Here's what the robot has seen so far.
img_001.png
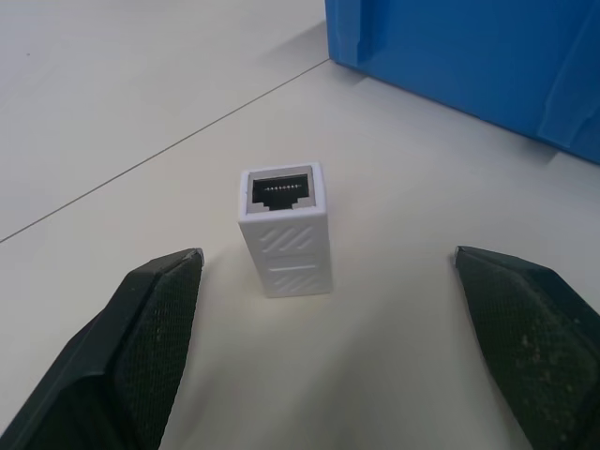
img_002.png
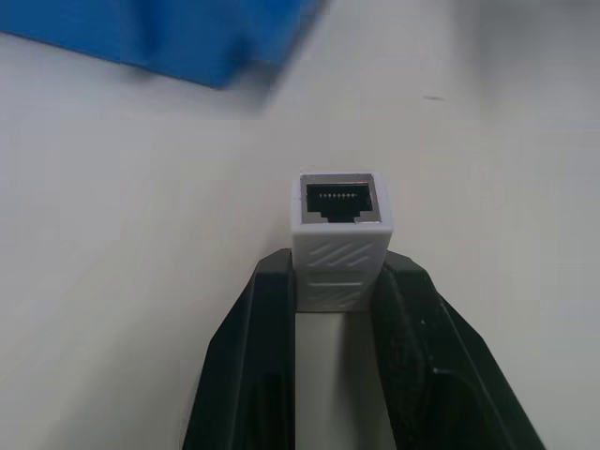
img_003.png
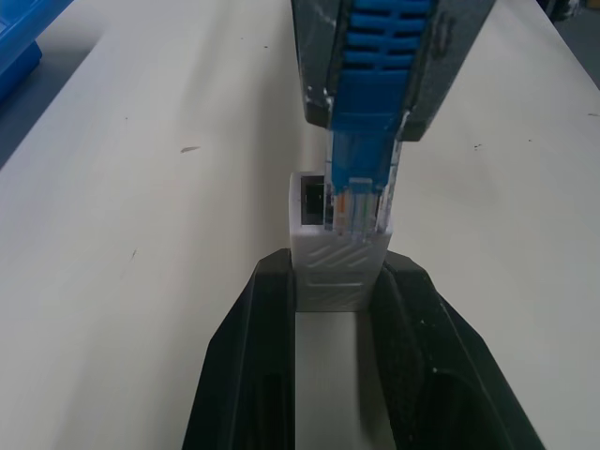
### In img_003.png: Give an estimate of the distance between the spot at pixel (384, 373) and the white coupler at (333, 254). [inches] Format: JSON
{"answer_in": 1.1}

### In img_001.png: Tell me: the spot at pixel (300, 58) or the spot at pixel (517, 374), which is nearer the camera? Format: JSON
{"answer": "spot at pixel (517, 374)"}

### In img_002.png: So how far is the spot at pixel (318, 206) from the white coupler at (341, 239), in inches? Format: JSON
{"answer_in": 0.3}

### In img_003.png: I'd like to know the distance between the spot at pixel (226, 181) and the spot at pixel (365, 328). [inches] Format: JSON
{"answer_in": 2.6}

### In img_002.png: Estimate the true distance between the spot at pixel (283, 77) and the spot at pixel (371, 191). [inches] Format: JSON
{"answer_in": 3.8}

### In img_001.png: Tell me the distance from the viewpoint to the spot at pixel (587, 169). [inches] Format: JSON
{"answer_in": 4.9}

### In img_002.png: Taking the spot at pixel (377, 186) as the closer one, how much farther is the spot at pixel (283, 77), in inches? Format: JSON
{"answer_in": 3.0}

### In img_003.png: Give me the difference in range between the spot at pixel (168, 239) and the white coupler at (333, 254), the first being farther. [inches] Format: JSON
{"answer_in": 1.3}

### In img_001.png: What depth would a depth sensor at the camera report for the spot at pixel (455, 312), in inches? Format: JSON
{"answer_in": 3.8}

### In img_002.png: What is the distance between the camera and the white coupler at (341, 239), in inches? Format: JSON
{"answer_in": 2.9}

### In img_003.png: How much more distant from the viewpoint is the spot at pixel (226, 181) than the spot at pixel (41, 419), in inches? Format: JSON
{"answer_in": 1.6}

